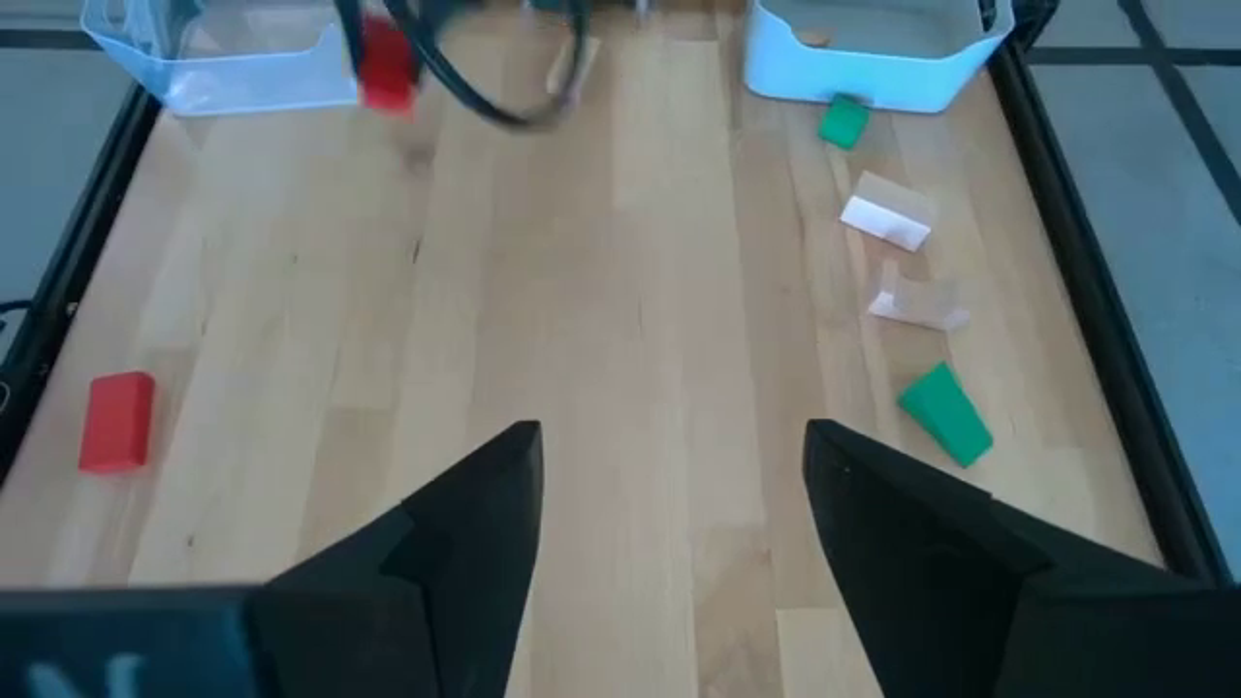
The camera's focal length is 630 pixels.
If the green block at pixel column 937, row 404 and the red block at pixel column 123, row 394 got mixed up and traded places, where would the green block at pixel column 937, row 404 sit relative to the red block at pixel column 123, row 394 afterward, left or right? Left
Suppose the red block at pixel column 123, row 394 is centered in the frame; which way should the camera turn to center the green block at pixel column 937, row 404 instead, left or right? Right
